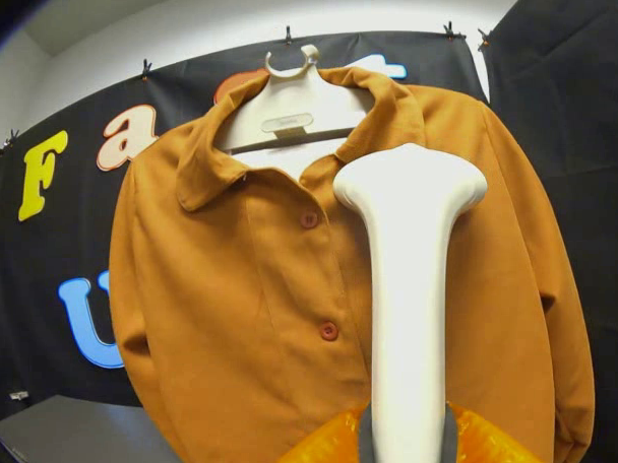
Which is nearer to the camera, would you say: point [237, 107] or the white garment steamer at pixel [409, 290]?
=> white garment steamer at pixel [409, 290]
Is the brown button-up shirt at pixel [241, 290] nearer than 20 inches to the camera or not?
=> Yes.
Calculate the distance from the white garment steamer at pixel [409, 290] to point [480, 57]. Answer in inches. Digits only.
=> 51.4
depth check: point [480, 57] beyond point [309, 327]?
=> Yes.
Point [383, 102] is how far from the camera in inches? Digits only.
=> 10.6
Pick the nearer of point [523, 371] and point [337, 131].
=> point [523, 371]
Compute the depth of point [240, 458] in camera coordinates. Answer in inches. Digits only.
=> 9.1
